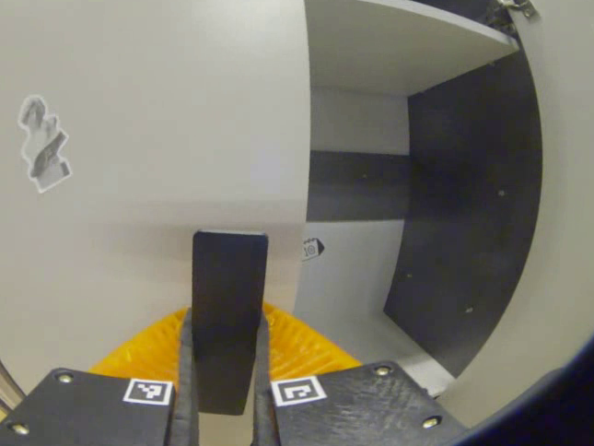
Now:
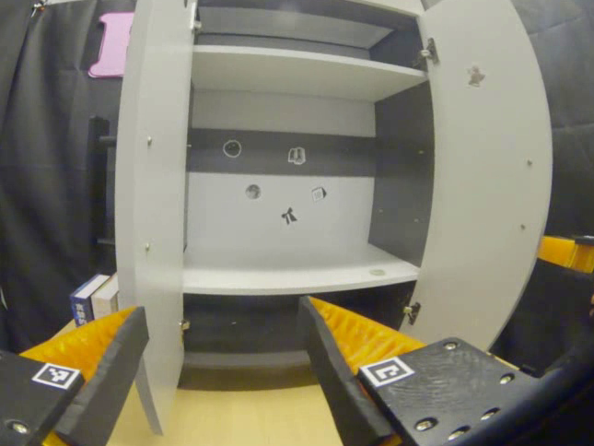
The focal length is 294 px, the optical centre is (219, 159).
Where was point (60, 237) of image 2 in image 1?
hidden
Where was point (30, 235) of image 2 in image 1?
hidden
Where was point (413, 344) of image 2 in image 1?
on the gripper
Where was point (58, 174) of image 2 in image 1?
hidden
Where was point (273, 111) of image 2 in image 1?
hidden
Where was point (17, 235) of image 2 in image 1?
out of view
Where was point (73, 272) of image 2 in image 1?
hidden
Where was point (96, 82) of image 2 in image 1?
hidden
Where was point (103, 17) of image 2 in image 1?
hidden
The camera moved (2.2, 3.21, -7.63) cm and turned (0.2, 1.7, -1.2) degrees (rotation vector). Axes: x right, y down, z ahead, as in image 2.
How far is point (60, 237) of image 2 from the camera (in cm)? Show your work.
In image 1: hidden, so can't triangulate
Estimated depth ~ 75.5 cm
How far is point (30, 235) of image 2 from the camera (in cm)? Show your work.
In image 1: hidden, so can't triangulate
Estimated depth ~ 74.7 cm
